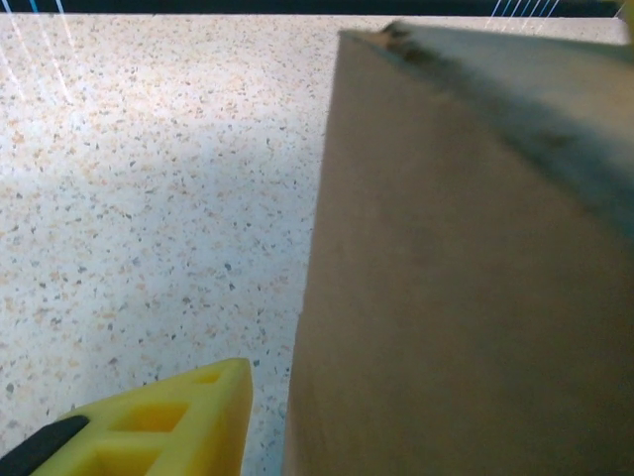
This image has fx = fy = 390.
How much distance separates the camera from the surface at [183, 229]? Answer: 20.7 cm, roughly.
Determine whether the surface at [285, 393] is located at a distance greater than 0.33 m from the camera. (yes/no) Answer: No
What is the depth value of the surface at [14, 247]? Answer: Somewhere near 18.3 cm.
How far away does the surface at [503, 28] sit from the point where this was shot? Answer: Maybe 46.9 cm.
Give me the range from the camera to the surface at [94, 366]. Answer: About 15.9 cm.
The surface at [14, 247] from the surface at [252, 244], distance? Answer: Somewhere around 11.3 cm.
